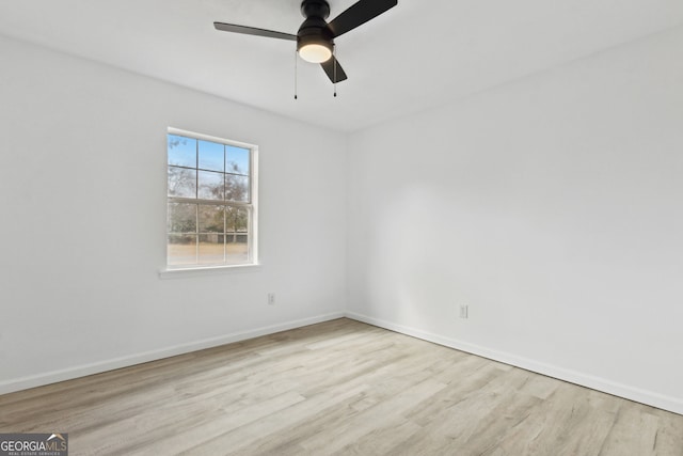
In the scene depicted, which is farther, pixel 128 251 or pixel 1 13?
pixel 128 251

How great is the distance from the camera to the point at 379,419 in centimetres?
221

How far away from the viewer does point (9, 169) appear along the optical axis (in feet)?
8.21

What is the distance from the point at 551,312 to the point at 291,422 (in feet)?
7.58

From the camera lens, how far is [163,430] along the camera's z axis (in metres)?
2.05

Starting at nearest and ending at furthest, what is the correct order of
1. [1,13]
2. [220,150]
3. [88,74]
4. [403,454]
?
[403,454]
[1,13]
[88,74]
[220,150]

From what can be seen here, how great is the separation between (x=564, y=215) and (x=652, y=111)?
92 cm

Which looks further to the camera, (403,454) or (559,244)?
(559,244)

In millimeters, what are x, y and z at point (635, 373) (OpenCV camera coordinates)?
(2171, 1072, 2477)

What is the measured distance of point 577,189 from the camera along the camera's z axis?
2762mm

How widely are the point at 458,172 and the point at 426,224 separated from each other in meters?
0.68

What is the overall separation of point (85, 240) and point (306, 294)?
244 centimetres

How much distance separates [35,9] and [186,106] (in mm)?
1263

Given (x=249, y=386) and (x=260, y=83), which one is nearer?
(x=249, y=386)

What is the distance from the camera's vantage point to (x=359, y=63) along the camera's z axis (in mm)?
2881

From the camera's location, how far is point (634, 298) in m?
2.49

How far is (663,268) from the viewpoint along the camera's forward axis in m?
2.38

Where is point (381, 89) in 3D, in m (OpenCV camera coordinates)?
(0.40, -1.39, 3.37)

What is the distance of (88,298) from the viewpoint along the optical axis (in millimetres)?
2812

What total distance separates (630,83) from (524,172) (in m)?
0.94

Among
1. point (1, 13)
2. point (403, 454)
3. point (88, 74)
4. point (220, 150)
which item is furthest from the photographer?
point (220, 150)

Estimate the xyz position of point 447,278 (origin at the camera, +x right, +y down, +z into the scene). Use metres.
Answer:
(1.15, 0.54, 3.64)

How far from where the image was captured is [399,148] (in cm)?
417
